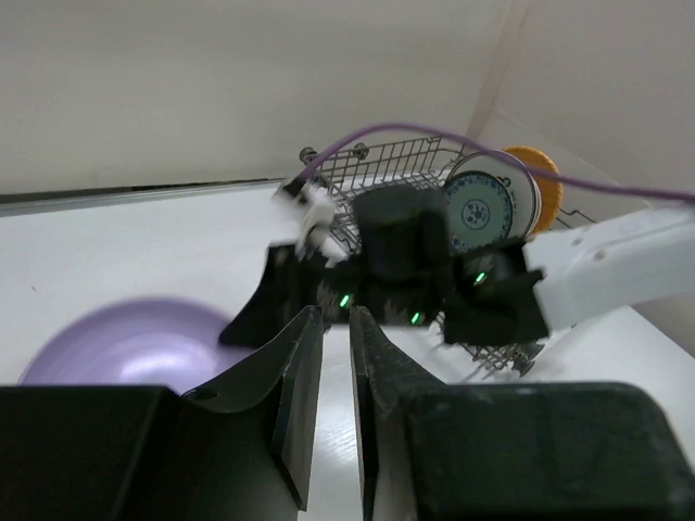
1. Need depth of the spot at (x=240, y=86) from the camera. A rough figure will do.
68 centimetres
2. How far off is the spot at (x=546, y=239) from the spot at (x=558, y=127)? A rough figure will do.
67 centimetres
3. Kindly provide the distance between the spot at (x=234, y=174) and the spot at (x=575, y=369). A rough figure will do.
64 centimetres
4. Which is nearer to the camera, would you say: the spot at (x=411, y=284) or the spot at (x=575, y=369)?
The spot at (x=411, y=284)
